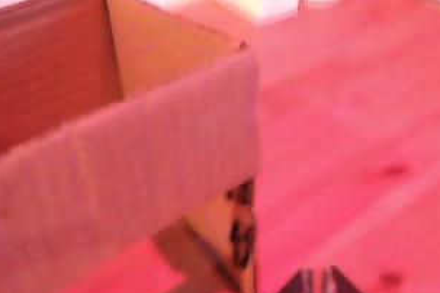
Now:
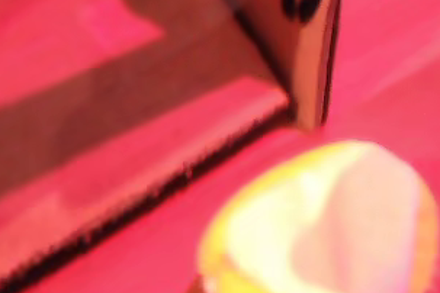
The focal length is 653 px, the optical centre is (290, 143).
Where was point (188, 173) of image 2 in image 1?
out of view
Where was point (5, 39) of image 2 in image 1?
[111, 283]
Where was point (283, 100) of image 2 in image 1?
out of view
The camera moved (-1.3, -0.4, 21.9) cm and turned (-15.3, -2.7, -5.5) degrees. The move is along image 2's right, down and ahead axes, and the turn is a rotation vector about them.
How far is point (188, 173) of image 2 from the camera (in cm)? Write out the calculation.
In image 1: out of view, so can't triangulate
Estimated depth ≈ 15.4 cm
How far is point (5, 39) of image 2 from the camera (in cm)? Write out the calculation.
In image 1: (111, 283)
Lens distortion: small
Without the rotation = (111, 283) rotated by (15.3, 2.7, 5.5) degrees = (143, 90)
Shift in x = 143 - 5 = 138 px
Pixels from centre = 143 - 290 = -147 px
Depth = (focal length × move right - pixels from centre × move ahead) / shift = (653 × (-1.3) - (-147) × 21.9) / 138 = (-848.9 - (-3219.3)) / 138 = 2370.4 / 138 = 17.2 cm
